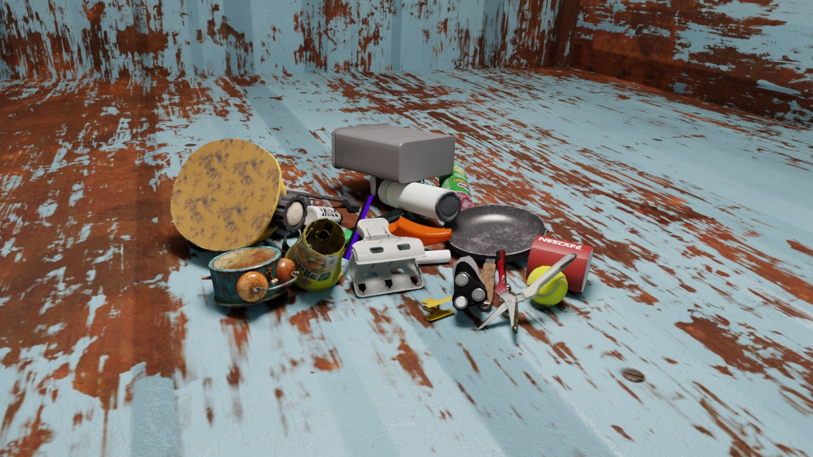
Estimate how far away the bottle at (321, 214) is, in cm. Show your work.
Opposite edges: (305, 217), (342, 217)
True span across the view: about 7.5 cm
Apparent span = 342 - 305 = 37 px
Focal length: about 580 px
Depth = focal length * true span / apparent span = 580 * 7.5 / 37 = 117.6 cm
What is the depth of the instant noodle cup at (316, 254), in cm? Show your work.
Opposite edges: (316, 219), (316, 291)
True span across the view: about 11.8 cm
Apparent span = 291 - 219 = 72 px
Depth = focal length * true span / apparent span = 580 * 11.8 / 72 = 95.1 cm
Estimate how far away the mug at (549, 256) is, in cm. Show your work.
Opposite edges: (528, 257), (589, 270)
True span across the view: about 11.1 cm
Apparent span = sqrt((589 - 528)^2 + (270 - 257)^2) = 62 px
Depth = focal length * true span / apparent span = 580 * 11.1 / 62 = 103.8 cm
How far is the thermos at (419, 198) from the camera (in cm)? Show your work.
Opposite edges: (379, 186), (460, 209)
True span across the view: about 18.2 cm
Apparent span = sqrt((460 - 379)^2 + (209 - 186)^2) = 84 px
Depth = focal length * true span / apparent span = 580 * 18.2 / 84 = 125.7 cm
